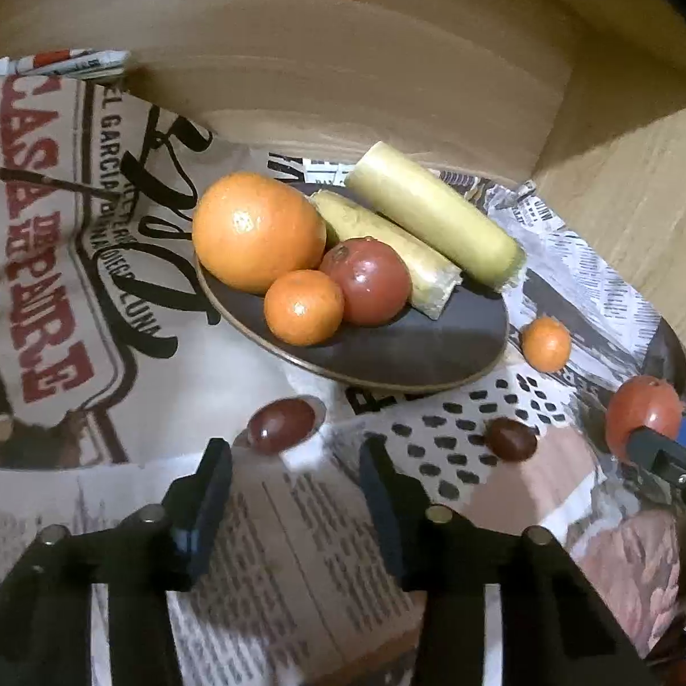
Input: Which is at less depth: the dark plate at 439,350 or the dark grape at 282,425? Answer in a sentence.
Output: For the dark plate at 439,350 versus the dark grape at 282,425, closer to the camera is the dark grape.
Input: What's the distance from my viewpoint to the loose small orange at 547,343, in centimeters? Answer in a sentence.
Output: Relative to the camera, the loose small orange at 547,343 sits at a depth of 17.7 centimeters.
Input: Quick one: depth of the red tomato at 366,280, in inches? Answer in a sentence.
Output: The z-distance from the camera to the red tomato at 366,280 is 6.0 inches.
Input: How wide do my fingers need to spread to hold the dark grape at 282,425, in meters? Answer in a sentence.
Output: The real width of the dark grape at 282,425 is roughly 0.019 meters.
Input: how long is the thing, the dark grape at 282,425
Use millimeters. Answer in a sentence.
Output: The actual length of the dark grape at 282,425 is close to 29 millimeters.
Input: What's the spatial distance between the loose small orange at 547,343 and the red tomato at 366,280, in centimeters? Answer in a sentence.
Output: Measured in 3D, the distance from the loose small orange at 547,343 to the red tomato at 366,280 is 13.0 centimeters.
